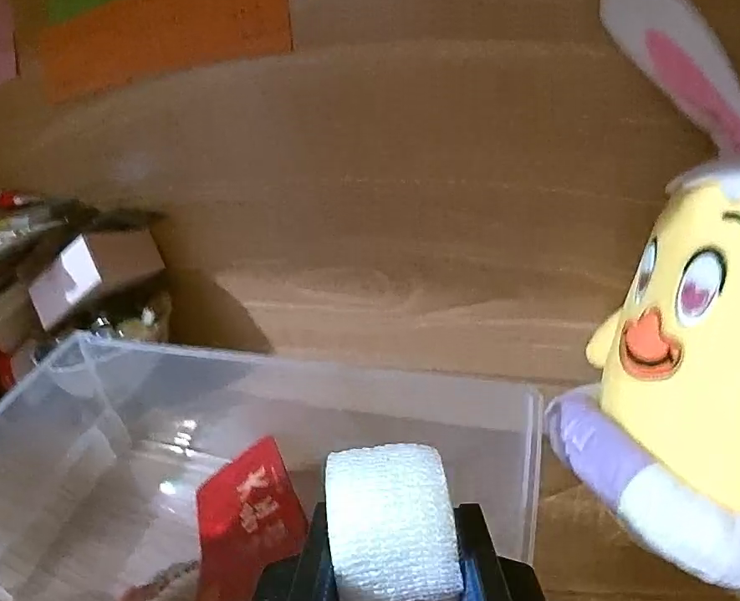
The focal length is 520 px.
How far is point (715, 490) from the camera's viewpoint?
0.139 m

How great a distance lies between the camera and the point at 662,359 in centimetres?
17.3

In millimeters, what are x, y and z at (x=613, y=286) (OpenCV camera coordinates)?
(145, -13, 288)

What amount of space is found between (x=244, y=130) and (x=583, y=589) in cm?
31.4

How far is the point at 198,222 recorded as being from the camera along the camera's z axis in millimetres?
345

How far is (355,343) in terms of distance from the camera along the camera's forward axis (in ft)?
1.160

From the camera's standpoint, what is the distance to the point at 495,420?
0.218 meters

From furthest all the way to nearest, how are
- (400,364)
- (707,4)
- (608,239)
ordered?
(400,364), (608,239), (707,4)

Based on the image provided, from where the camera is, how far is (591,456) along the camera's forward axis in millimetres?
173

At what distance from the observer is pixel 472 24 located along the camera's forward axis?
0.806ft

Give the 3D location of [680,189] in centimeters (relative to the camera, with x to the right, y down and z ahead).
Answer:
(13.0, -5.3, 19.0)

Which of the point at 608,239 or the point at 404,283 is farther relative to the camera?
the point at 404,283

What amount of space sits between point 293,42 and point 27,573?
0.331m

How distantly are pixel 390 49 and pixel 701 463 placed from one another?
0.249 meters

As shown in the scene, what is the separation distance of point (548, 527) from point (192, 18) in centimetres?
35.6

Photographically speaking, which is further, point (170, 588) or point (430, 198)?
point (430, 198)

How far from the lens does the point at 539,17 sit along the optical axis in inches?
9.20

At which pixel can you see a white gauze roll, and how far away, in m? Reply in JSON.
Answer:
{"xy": [391, 525], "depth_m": 0.092}

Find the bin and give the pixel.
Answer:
[523, 475]
